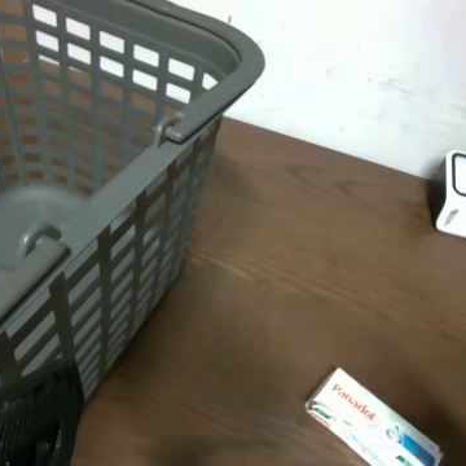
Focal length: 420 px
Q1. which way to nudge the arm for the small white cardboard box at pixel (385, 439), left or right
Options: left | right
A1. right

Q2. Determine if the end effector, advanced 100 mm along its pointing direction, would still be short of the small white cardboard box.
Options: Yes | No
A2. Yes

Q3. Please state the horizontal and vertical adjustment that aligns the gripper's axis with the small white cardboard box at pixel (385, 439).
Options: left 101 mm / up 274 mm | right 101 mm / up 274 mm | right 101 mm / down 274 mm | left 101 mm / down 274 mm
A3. right 101 mm / down 274 mm

